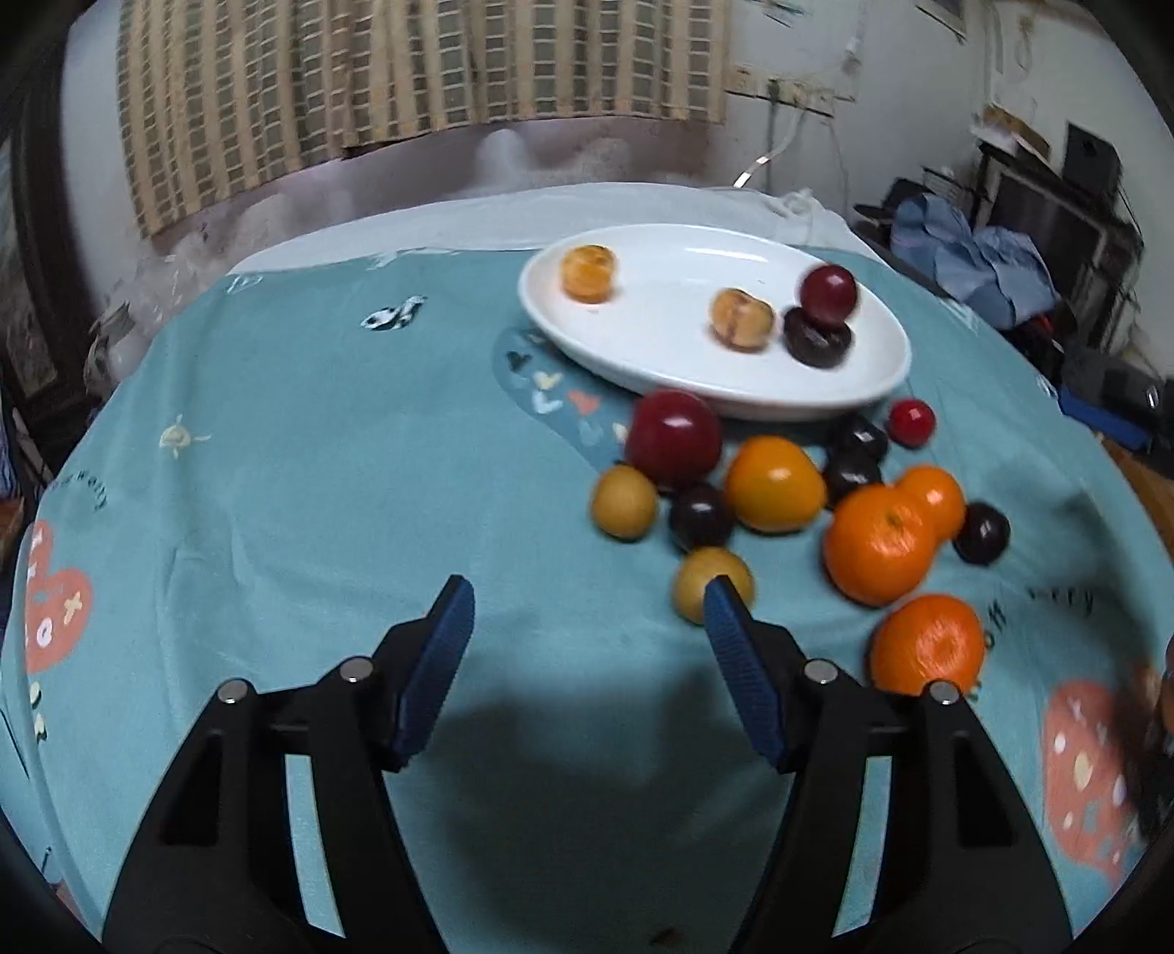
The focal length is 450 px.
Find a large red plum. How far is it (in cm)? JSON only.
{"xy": [673, 439], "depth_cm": 16.7}
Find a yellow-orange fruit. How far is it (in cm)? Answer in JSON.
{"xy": [775, 483], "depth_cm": 15.9}
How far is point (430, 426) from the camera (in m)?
0.21
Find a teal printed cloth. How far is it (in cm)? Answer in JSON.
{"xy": [294, 478], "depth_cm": 19.0}
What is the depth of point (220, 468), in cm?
19.1
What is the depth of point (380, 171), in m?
0.80
